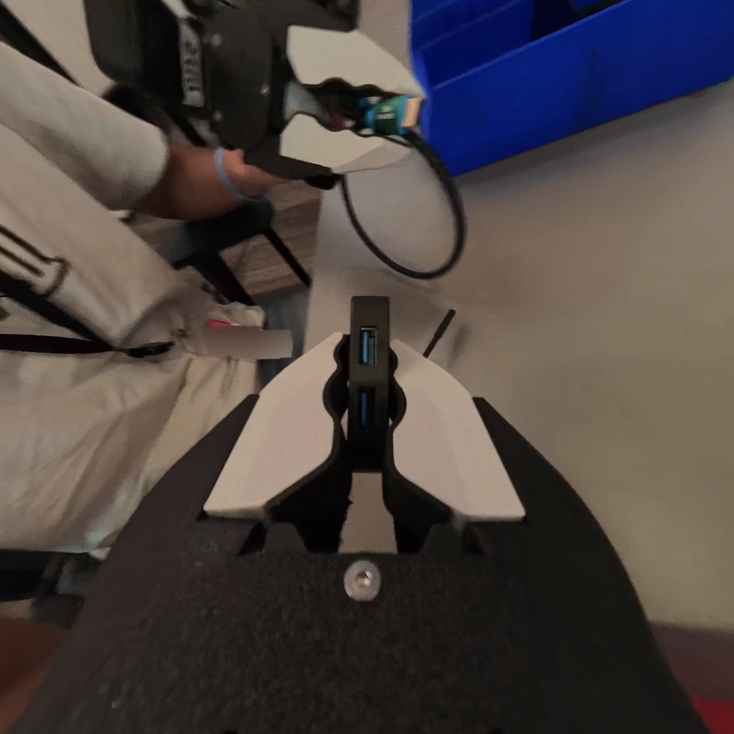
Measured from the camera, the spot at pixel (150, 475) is 0.348 m away.
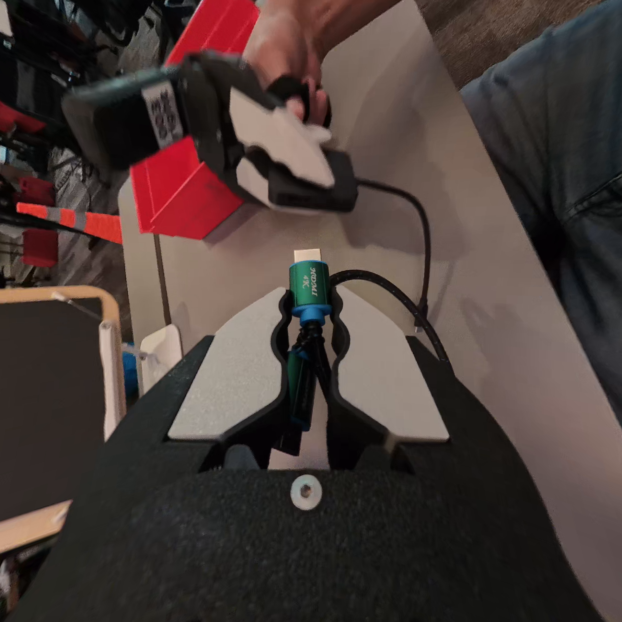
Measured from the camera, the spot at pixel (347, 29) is 0.237 m away.
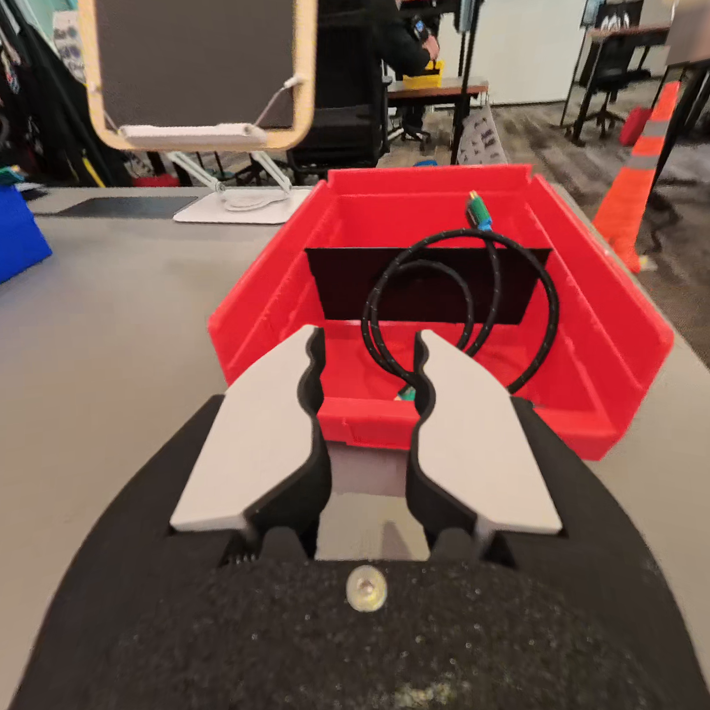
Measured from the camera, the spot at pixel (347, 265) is 0.282 m away.
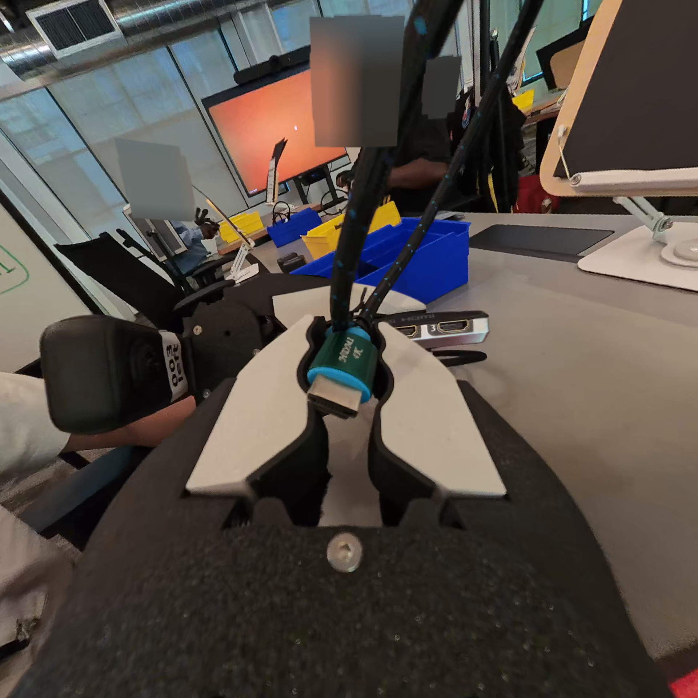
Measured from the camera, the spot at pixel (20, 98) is 3.466 m away.
